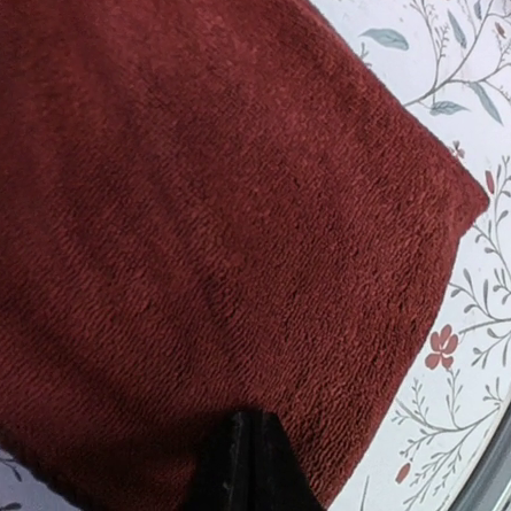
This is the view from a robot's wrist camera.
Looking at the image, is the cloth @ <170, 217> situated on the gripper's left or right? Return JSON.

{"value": "left"}

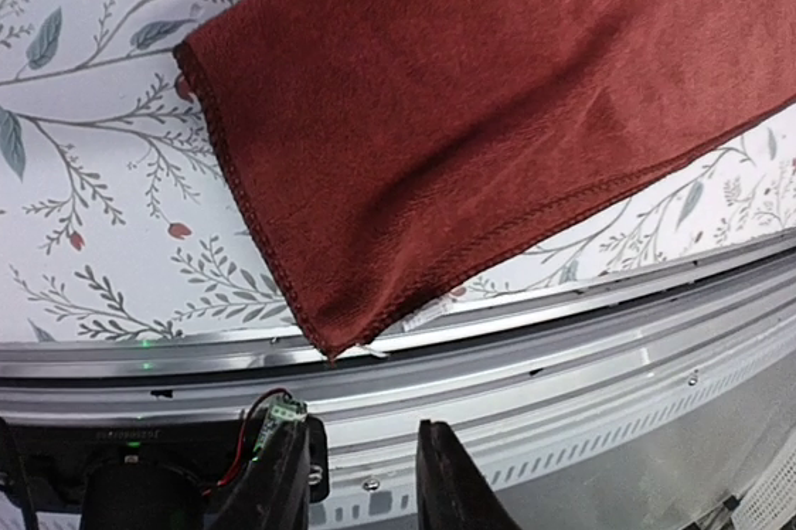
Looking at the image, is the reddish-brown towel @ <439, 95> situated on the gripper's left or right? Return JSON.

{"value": "right"}

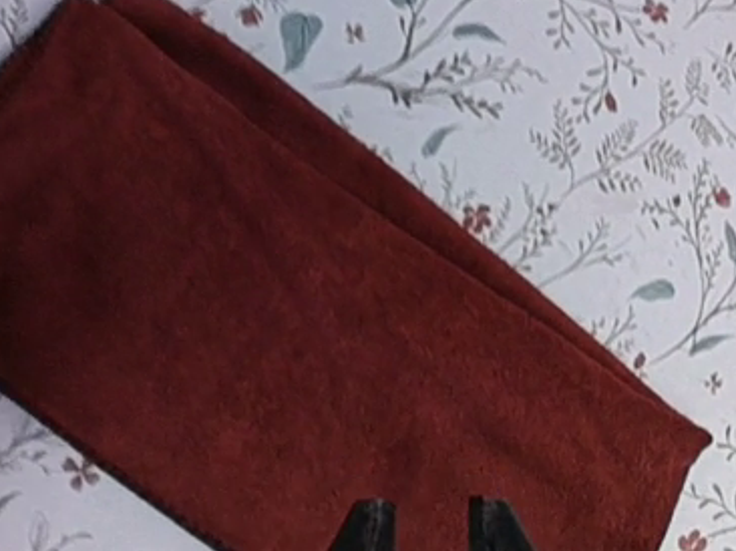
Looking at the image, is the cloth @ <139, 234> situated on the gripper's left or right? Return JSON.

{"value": "left"}

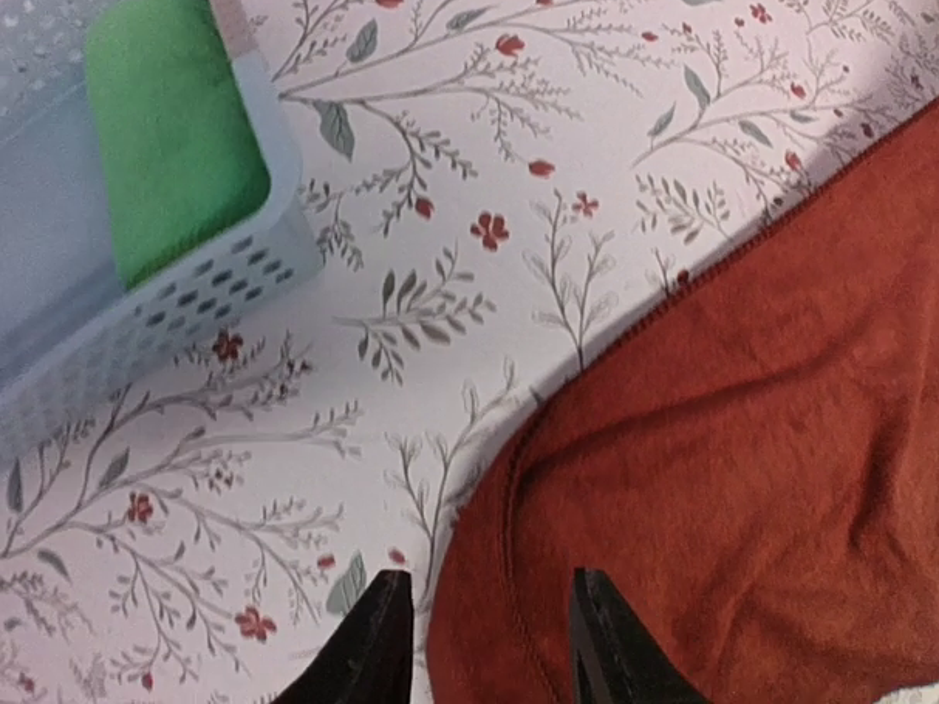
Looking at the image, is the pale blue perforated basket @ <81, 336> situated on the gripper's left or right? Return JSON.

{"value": "left"}

